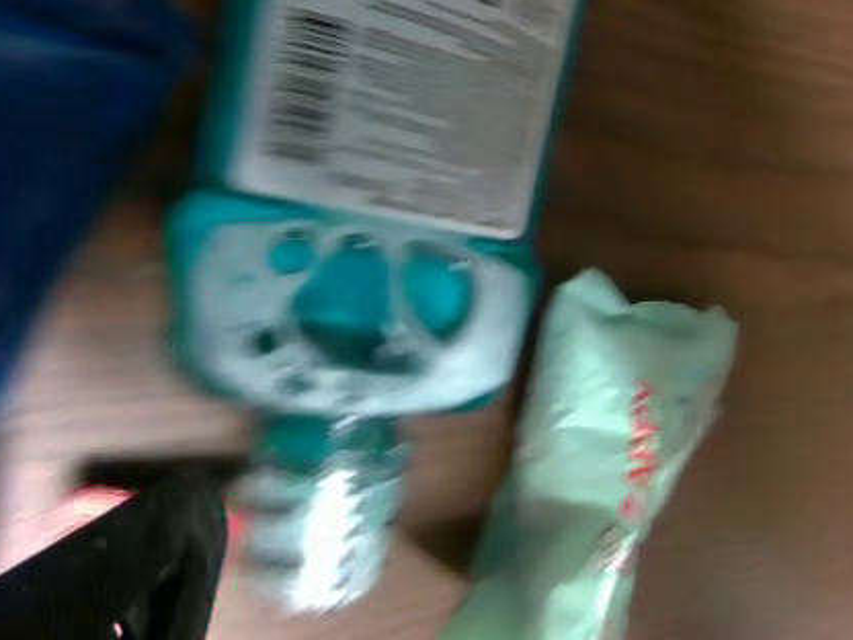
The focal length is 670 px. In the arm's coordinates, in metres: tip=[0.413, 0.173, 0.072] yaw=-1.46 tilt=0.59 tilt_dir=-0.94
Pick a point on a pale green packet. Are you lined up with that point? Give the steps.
Pale green packet: at (616, 444)
Spot straight below the gripper: (413, 411)
Gap right in the picture ~ 0.049 m
Gap up in the picture ~ -0.015 m
Picture right, in the arm's axes = (cos(yaw), sin(yaw)) = (cos(-1.46), sin(-1.46)) = (0.111, -0.994)
Picture up, in the arm's axes = (-sin(yaw), cos(yaw)) = (0.994, 0.111)
Move = gap right * picture right + gap up * picture up = 0.049 * (0.111, -0.994) + (-0.015) * (0.994, 0.111) = (-0.009, -0.050) m
Target = tip + move = (0.413, 0.173) + (-0.009, -0.050) = (0.404, 0.123) m
Distance to move = sqrt((-0.009)**2 + (-0.050)**2) = 0.051 m
Lined up (within 0.02 m)? 0.051 >= 0.02, so no
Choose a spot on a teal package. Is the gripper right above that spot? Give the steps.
Teal package: at (351, 302)
Spot straight below the gripper: (413, 411)
Gap right in the picture ~ -0.012 m
Gap up in the picture ~ 0.024 m
Picture right, in the arm's axes = (cos(yaw), sin(yaw)) = (cos(-1.46), sin(-1.46)) = (0.111, -0.994)
Picture up, in the arm's axes = (-sin(yaw), cos(yaw)) = (0.994, 0.111)
Move = gap right * picture right + gap up * picture up = -0.012 * (0.111, -0.994) + 0.024 * (0.994, 0.111) = (0.023, 0.015) m
Target = tip + move = (0.413, 0.173) + (0.023, 0.015) = (0.436, 0.188) m
Distance to move = sqrt(0.023**2 + 0.015**2) = 0.027 m
Lined up (within 0.02 m)? 0.027 >= 0.02, so no
